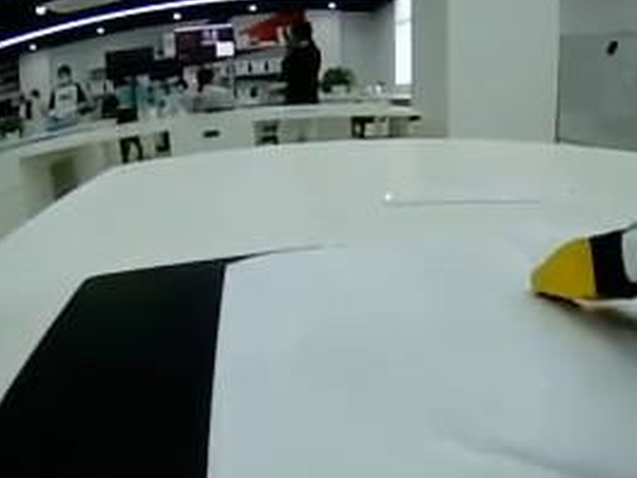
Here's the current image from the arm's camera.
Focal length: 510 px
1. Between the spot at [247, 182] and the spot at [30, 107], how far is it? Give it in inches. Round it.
238 in
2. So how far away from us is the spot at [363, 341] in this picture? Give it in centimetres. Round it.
23 cm
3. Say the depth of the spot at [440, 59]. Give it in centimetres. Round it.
275 cm
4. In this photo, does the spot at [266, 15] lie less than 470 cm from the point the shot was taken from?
no
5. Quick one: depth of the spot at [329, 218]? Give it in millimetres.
459 mm
